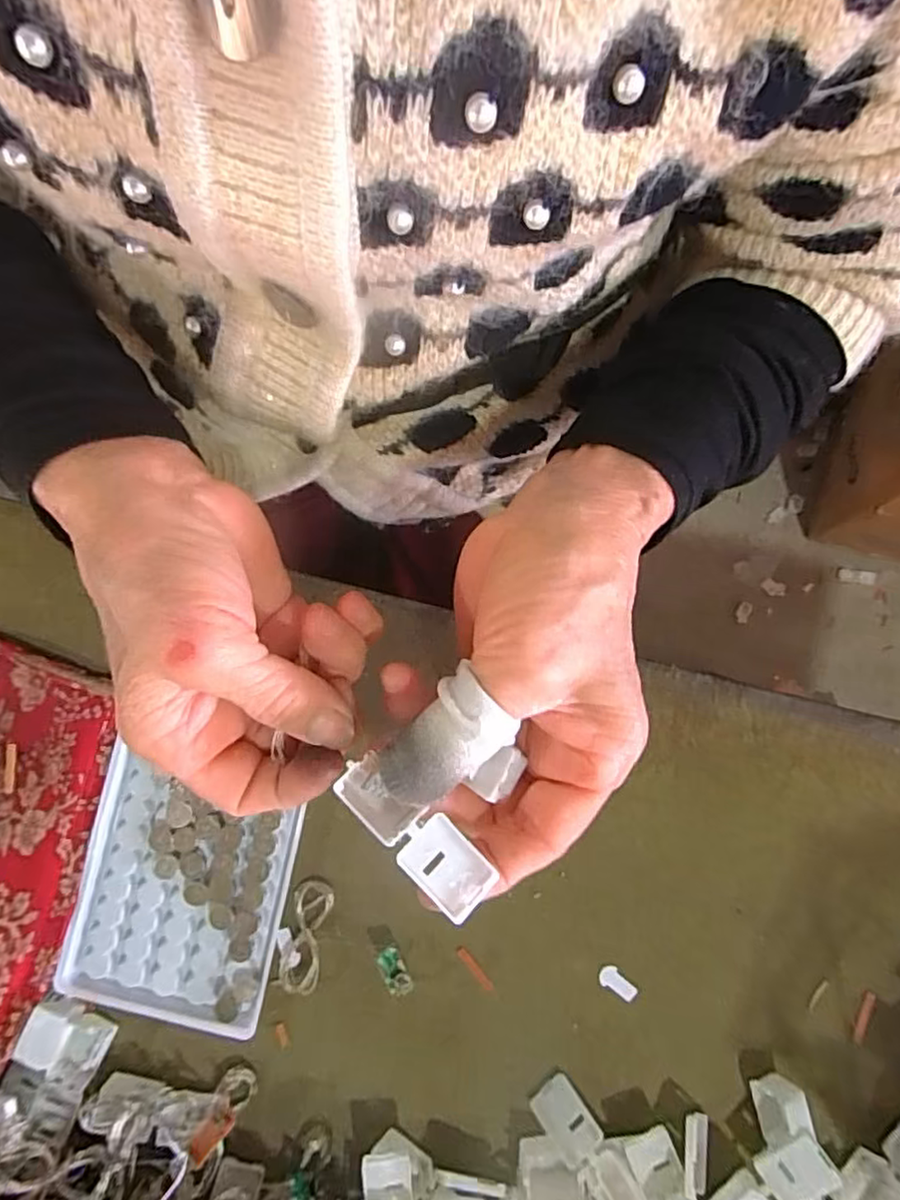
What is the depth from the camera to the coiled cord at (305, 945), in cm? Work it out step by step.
Edge pixels: (315, 877), (291, 994)
Physical size across the view ≈ 5.4 cm
Apparent size = √((315 − 291)² + (994 − 877)²) = 119 px
Focal length ≈ 630 px
Depth = focal length × physical size ÷ apparent size = 630 × 5.4 ÷ 119 = 28.6 cm
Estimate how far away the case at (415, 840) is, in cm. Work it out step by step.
Edge pixels: (348, 764), (480, 904)
Physical size across the view ≈ 5.9 cm
Apparent size = √((480 − 348)² + (904 − 764)²) = 192 px
Depth = focal length × physical size ÷ apparent size = 630 × 5.9 ÷ 192 = 19.4 cm
